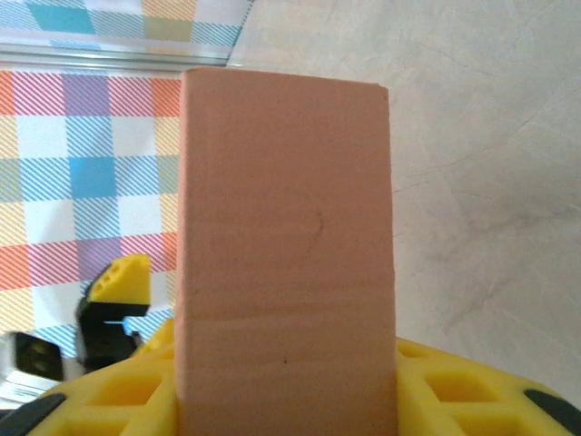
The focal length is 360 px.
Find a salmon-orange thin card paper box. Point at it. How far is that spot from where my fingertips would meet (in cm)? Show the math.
Where the fingertips would meet: at (291, 353), depth ≈ 9.3 cm
Salmon-orange thin card paper box: at (285, 338), depth ≈ 6.8 cm
Forward = object depth - fingertip depth = 6.8 - 9.3 = -2.5 cm
Right of the fingertips ≈ -0.2 cm
Down from the fingertips ≈ -1.2 cm
Total distance = √(forward² + right² + down²) = √((-2.5)² + (-0.2)² + (-1.2)²) = 2.8 cm
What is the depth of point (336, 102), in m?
0.073
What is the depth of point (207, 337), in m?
0.066
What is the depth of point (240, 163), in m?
0.069
